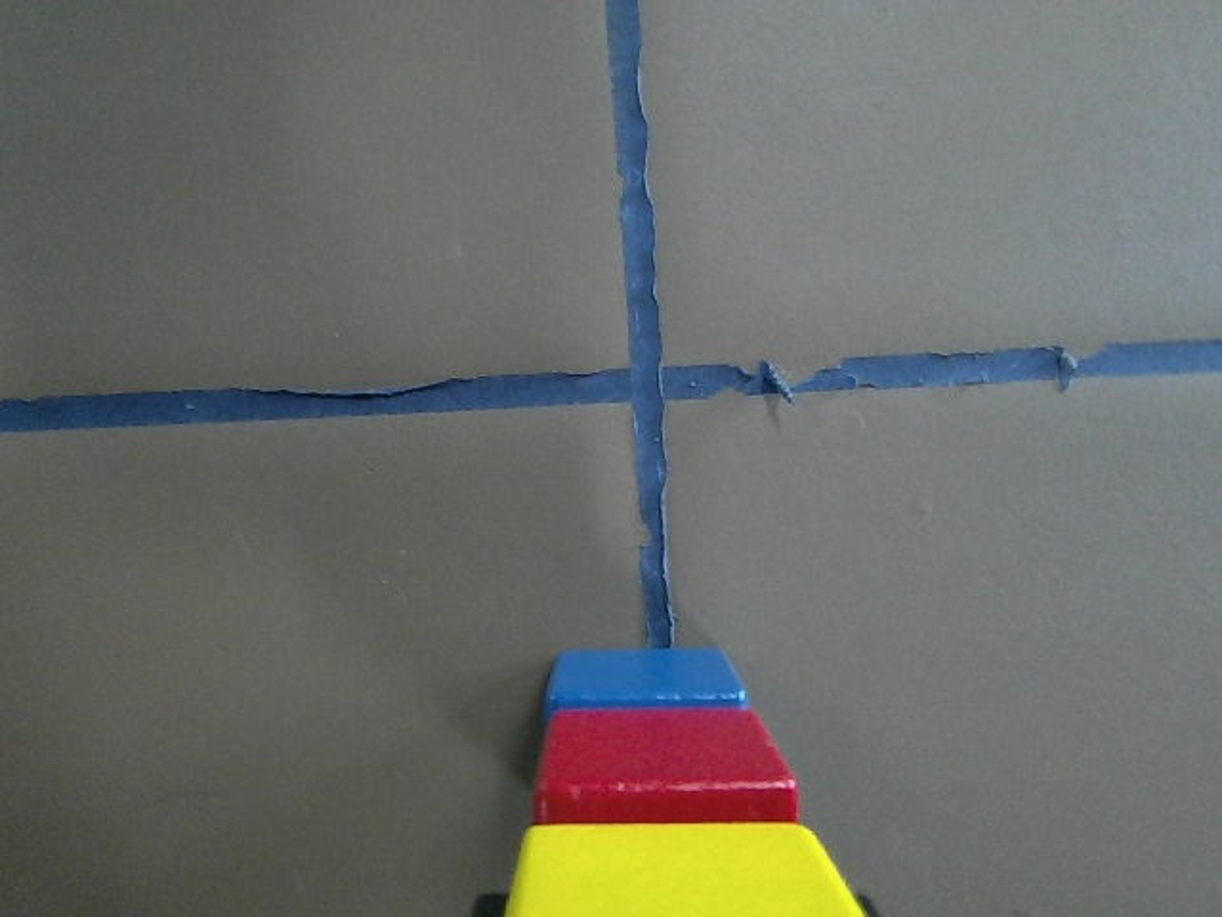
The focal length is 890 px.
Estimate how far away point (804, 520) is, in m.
0.265
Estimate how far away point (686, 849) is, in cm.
14.3
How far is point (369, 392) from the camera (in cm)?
26.2
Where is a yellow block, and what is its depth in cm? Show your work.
Location: (760, 868)
Edges: (518, 870), (835, 870)
Size in pixels = 835 - 518 = 317 px
Actual size ≈ 4.9 cm
Distance from the camera = focal length · actual size / size in pixels = 890 · 4.9 / 317 = 13.8 cm
